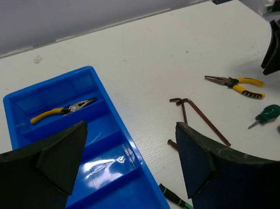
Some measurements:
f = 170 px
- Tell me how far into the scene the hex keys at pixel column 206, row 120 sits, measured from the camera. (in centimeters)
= 43.1
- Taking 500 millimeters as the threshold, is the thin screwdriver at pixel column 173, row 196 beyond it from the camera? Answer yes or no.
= no
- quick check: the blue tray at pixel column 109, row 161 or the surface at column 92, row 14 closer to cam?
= blue tray at pixel column 109, row 161
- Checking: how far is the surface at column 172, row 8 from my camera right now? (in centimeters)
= 70.5
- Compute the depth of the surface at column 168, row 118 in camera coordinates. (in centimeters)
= 43.6
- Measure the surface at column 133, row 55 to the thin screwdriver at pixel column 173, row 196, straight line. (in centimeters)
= 40.7
